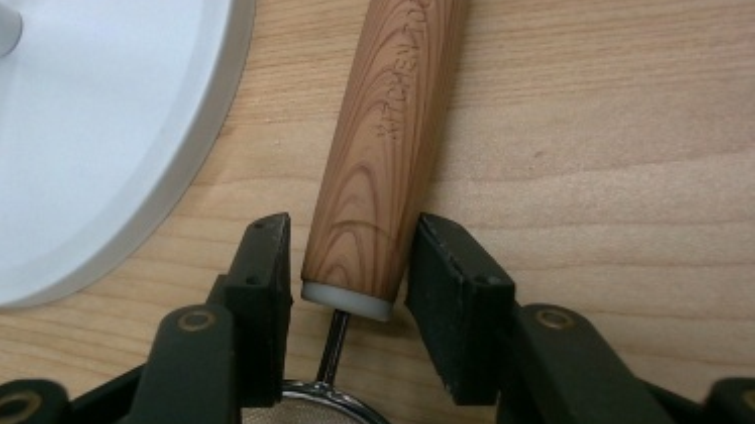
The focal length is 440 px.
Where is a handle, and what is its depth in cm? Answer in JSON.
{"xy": [396, 93], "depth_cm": 9.3}
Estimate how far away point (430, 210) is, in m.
0.111
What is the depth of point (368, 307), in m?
0.088
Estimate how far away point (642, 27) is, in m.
0.098
